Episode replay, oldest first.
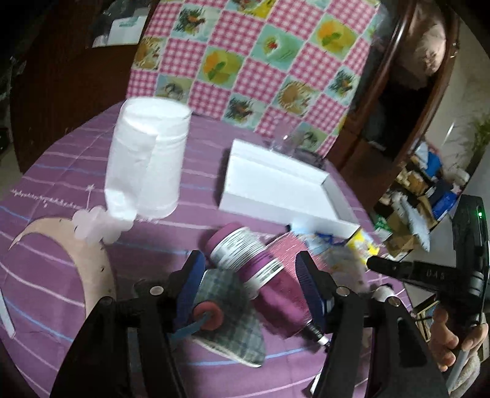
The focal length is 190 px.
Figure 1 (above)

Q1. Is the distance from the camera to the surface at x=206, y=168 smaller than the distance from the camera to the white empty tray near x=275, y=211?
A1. No.

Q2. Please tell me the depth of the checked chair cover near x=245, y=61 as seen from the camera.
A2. 41.7cm.

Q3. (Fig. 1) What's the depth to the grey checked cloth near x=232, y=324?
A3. 13.0cm.

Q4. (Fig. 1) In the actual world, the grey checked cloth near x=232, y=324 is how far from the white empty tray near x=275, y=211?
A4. 18.6cm.

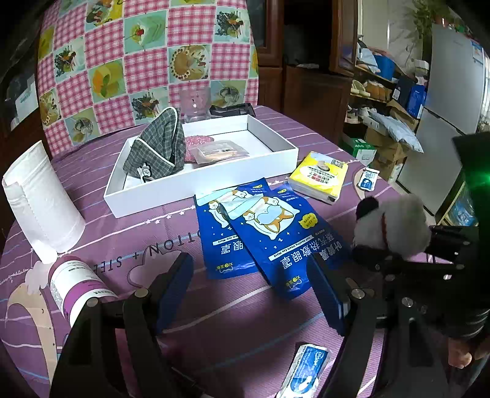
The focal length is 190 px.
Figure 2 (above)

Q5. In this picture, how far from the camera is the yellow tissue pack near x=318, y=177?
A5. 23.4cm.

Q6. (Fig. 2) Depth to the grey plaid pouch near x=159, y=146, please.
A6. 21.9cm.

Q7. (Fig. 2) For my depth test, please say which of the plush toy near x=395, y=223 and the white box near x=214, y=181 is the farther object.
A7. The white box.

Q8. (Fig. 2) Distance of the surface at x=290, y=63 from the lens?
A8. 50.8cm.

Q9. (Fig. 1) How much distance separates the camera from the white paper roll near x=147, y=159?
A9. 16.8cm.

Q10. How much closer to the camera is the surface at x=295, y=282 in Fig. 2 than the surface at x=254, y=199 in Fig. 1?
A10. 12.7cm.

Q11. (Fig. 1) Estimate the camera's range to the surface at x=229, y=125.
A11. 57.7cm.

